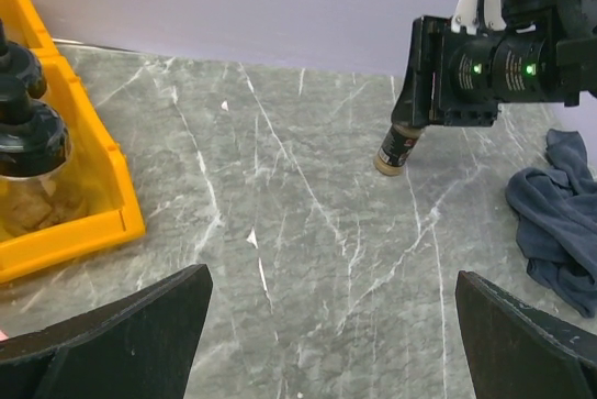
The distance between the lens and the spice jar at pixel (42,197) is 36.3 cm.
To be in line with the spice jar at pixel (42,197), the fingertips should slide 25.9 cm to the left.
